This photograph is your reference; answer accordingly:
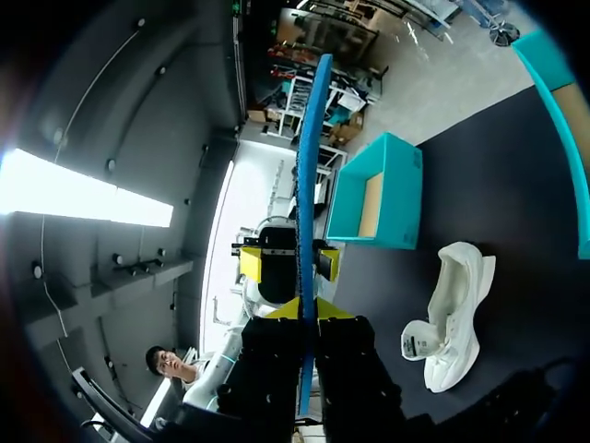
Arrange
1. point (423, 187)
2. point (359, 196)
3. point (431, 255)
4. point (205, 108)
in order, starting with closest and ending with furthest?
point (431, 255) → point (423, 187) → point (359, 196) → point (205, 108)

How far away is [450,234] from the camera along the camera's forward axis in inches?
13.84

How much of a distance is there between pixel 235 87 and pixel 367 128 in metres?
2.994

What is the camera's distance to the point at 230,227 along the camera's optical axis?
4.623m

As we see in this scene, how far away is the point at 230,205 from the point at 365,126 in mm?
3645

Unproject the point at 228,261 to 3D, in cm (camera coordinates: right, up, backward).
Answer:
(-206.1, -87.1, -455.5)

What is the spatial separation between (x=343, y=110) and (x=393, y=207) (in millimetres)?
3613

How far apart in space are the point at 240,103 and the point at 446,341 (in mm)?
5284

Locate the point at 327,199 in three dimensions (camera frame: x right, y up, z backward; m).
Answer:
(0.136, 0.205, -1.444)

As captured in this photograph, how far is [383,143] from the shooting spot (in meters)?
0.505

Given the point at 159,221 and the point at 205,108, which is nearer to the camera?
the point at 159,221

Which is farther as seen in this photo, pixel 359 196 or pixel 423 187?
pixel 359 196

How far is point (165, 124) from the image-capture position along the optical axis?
2272 mm

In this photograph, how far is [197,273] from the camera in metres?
4.337

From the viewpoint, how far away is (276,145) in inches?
188.47

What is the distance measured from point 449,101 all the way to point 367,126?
1.870 meters

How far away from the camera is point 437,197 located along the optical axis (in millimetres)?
411

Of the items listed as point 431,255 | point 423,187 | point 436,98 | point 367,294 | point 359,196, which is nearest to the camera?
point 431,255

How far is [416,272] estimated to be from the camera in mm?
436

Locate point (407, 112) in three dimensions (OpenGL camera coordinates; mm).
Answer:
(1141, 1336, -1753)

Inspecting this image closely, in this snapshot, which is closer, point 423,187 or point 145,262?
point 423,187

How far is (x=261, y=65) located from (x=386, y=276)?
3.540 metres

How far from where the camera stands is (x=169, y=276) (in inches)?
119.73
